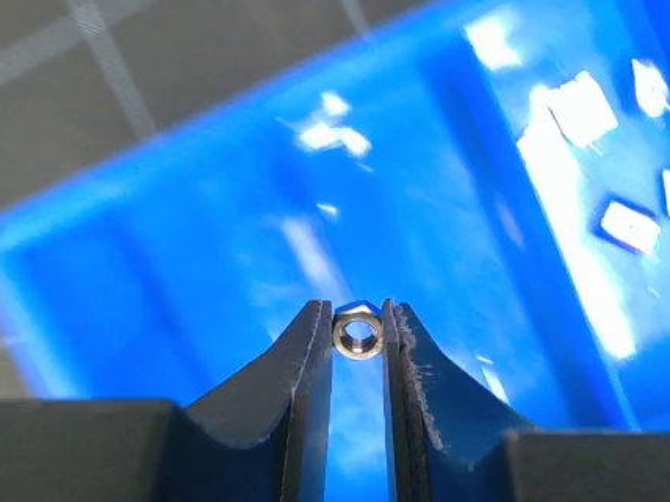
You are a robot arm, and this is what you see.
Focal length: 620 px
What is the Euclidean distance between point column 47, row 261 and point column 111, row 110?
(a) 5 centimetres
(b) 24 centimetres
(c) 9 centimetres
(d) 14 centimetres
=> c
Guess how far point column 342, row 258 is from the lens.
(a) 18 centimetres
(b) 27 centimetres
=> b
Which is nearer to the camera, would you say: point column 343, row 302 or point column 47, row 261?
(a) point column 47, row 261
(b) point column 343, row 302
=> a
